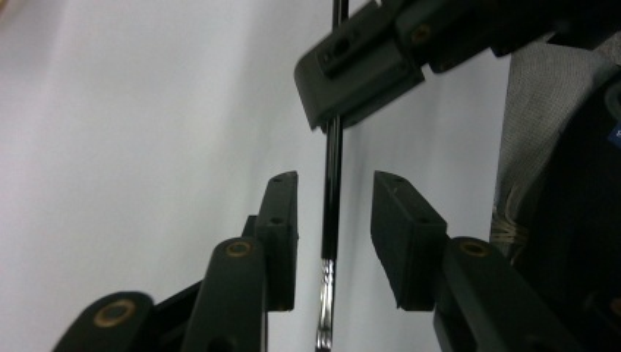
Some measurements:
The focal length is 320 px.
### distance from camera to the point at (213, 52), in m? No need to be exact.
0.18 meters

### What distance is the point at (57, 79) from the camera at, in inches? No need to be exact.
7 inches

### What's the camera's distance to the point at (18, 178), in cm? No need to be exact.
17 centimeters

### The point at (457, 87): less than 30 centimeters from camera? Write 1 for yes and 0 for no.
1

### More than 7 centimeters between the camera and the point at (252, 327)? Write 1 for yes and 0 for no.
0

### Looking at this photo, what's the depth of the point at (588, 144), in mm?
185 millimeters

